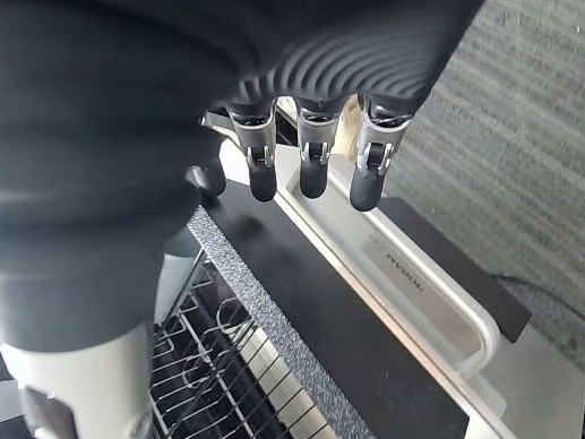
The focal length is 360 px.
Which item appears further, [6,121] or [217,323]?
[217,323]

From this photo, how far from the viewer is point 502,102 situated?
1.990 feet

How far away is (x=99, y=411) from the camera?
75 mm

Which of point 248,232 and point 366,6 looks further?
point 248,232

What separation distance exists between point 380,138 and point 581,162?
0.582 meters

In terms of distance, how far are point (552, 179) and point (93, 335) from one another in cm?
67.8

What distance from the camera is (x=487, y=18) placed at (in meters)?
0.611

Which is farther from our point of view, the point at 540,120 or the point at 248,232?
the point at 540,120

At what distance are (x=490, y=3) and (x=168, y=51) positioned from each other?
727 mm

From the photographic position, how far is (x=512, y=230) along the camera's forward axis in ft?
2.017

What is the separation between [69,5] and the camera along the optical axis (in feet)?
0.130

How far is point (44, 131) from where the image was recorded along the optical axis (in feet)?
0.146

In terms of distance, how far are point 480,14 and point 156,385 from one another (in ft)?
2.388

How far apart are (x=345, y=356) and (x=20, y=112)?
0.113 m

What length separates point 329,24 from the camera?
64mm

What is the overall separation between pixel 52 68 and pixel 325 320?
115 millimetres

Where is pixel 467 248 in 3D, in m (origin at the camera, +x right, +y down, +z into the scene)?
(0.318, 0.053, 0.660)

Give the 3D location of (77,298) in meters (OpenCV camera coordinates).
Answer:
(-0.036, 0.013, 0.059)

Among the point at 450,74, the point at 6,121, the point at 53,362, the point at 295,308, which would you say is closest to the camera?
the point at 6,121

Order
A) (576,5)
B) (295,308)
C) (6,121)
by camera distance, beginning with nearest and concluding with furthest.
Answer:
1. (6,121)
2. (295,308)
3. (576,5)

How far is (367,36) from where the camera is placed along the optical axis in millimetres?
68

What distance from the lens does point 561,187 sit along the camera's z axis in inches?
22.35

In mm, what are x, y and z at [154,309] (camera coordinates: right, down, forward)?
(-30, 20, 77)
